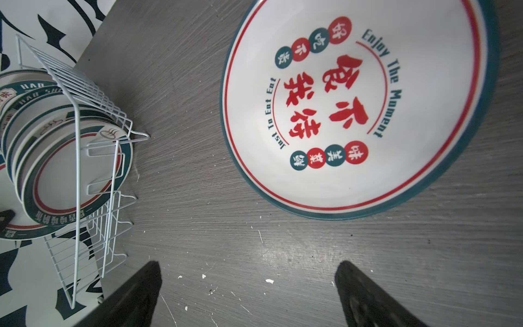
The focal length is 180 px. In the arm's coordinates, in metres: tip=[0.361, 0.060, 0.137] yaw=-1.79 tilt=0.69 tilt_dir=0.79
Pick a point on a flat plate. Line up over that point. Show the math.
Flat plate: pixel (360, 113)
Going straight down, the gripper lands at: (308, 215)
Gap right in the picture ≈ 0.034 m
Gap up in the picture ≈ 0.083 m
Picture right, in the arm's axes = (cos(yaw), sin(yaw)) = (cos(-1.79), sin(-1.79)) = (-0.217, -0.976)
Picture up, in the arm's axes = (-sin(yaw), cos(yaw)) = (0.976, -0.217)
Move = gap right * picture right + gap up * picture up = 0.034 * (-0.217, -0.976) + 0.083 * (0.976, -0.217) = (0.074, -0.051) m
Target = tip + move = (0.361, 0.060) + (0.074, -0.051) = (0.435, 0.009) m
Distance to move = sqrt(0.074^2 + (-0.051)^2) = 0.090 m
Lined up before the move (within 0.02 m)? 0.090 >= 0.02, so no
